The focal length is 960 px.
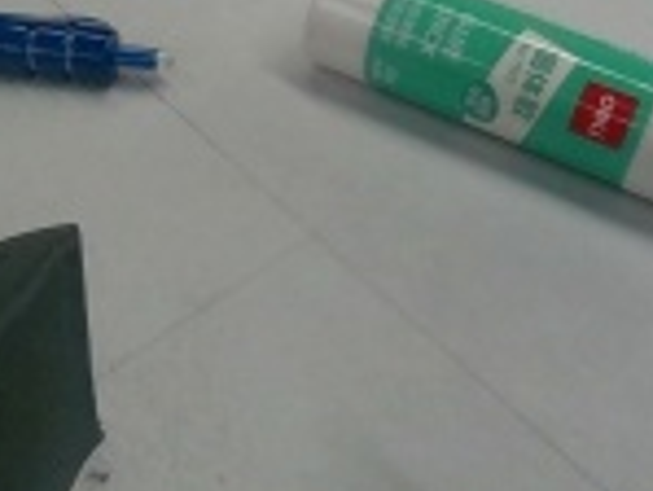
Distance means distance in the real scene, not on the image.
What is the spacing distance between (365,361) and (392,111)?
0.207ft

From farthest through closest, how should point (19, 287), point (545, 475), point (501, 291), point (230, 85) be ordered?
point (230, 85) → point (501, 291) → point (545, 475) → point (19, 287)

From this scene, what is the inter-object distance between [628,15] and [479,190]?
7.5 cm

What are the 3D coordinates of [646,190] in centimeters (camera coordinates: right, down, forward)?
(6.2, -1.1, 18.3)

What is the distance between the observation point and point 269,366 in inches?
6.38

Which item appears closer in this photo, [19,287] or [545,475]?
[19,287]

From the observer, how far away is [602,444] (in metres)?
0.156

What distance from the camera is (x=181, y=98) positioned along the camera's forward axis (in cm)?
20.2

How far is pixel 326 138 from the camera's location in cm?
19.7

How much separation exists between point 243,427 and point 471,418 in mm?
38

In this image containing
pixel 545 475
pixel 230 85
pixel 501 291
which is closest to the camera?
pixel 545 475

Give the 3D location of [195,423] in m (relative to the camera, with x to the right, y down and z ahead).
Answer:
(-0.021, 0.029, 0.154)

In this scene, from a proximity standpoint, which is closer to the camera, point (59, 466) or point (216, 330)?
point (59, 466)

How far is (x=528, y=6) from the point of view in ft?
0.760

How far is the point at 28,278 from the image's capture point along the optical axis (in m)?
0.086

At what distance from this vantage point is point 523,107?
18.3 cm

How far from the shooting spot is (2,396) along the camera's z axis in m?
0.078

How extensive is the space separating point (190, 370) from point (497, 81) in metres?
0.080

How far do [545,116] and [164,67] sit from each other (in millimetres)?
83

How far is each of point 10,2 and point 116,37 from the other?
1.45 inches

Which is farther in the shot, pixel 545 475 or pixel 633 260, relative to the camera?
pixel 633 260

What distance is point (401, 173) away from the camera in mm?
193

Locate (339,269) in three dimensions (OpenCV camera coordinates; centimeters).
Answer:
(0.3, 0.4, 17.6)
